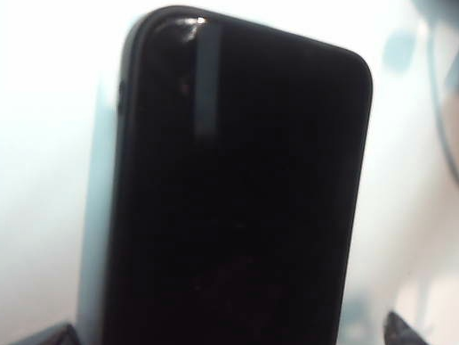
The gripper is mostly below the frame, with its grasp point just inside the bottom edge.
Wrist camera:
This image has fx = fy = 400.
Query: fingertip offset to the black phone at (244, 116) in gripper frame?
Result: Move 0.2 cm to the right, 3.8 cm up and 4.2 cm forward.
